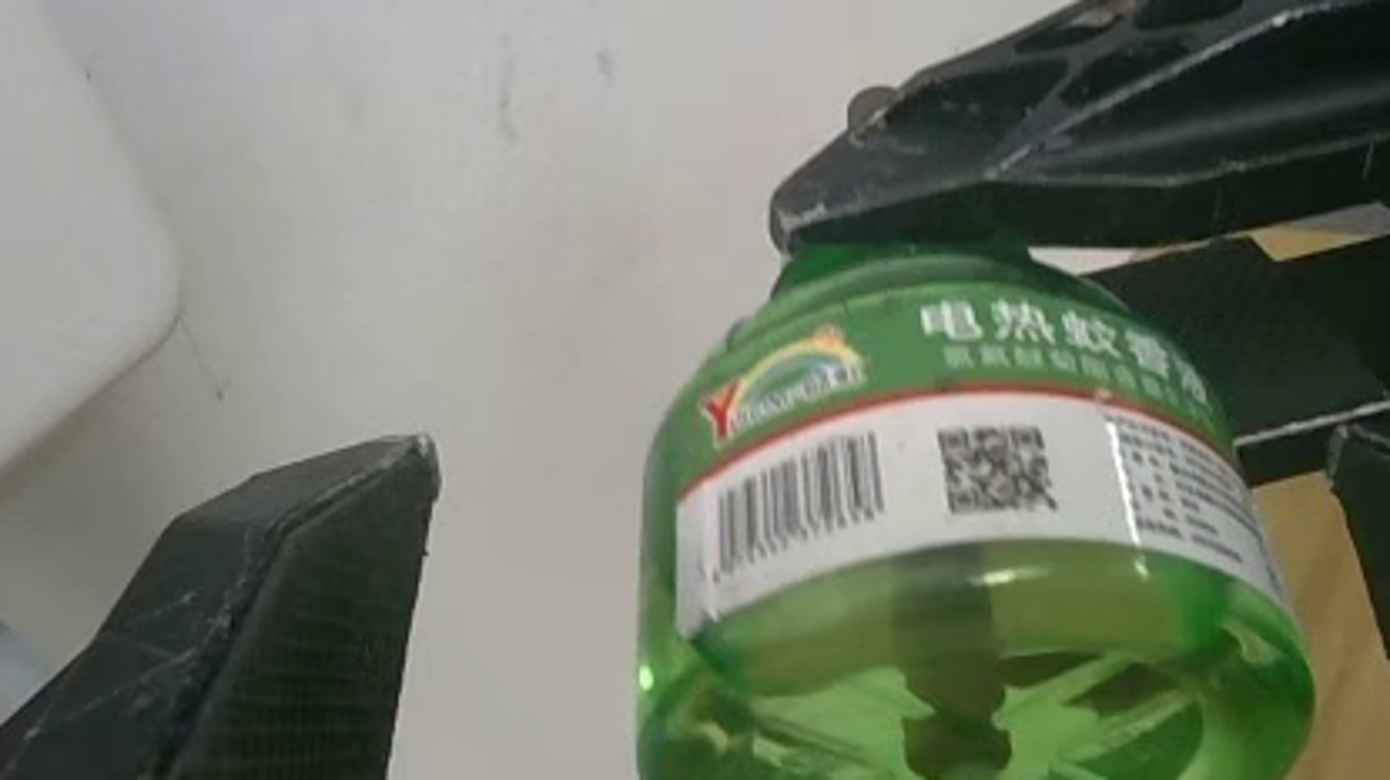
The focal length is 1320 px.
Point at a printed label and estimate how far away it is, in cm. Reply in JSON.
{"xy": [895, 477], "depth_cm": 8.8}
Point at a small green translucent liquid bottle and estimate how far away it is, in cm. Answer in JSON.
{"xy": [969, 644], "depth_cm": 8.6}
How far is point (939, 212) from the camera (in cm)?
10.0
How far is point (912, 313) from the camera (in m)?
0.094
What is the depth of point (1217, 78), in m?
0.101
